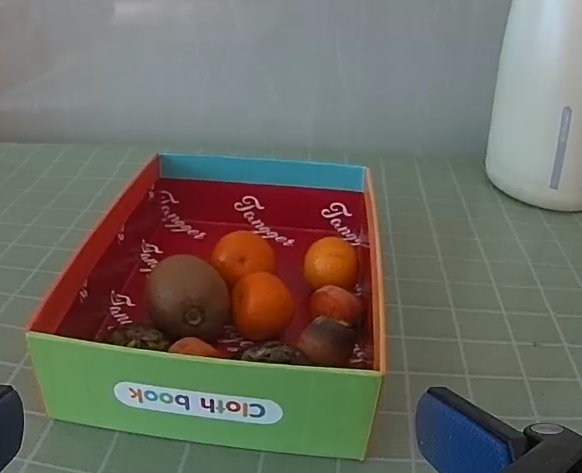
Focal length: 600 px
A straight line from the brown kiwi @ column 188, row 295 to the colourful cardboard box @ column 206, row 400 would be 7.7 centimeters long.
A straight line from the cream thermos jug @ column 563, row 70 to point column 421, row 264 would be 22.1 centimeters long.
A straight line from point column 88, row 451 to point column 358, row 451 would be 13.0 centimeters long.
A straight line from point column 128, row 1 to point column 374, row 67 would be 27.5 centimeters long.
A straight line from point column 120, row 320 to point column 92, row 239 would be 5.6 centimeters long.
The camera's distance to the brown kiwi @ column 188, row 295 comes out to 32.3 centimeters.
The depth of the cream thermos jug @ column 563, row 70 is 47.5 centimeters.
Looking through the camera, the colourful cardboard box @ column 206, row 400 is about 26.1 centimeters away.
